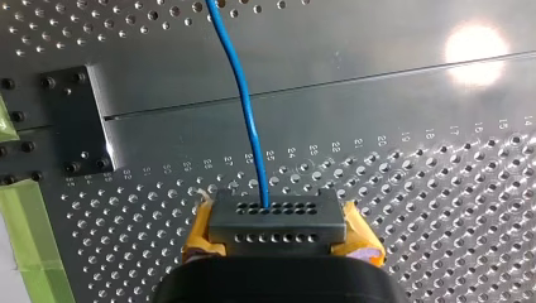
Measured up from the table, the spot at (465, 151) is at 0 cm.
